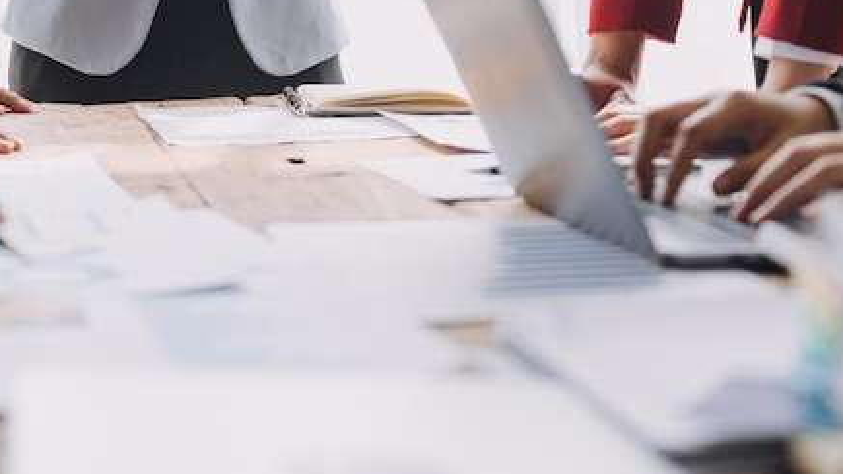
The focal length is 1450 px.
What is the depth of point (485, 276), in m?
0.90
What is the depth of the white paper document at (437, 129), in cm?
157.3
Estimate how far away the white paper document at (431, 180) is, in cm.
126.2
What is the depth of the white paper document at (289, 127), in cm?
160.8
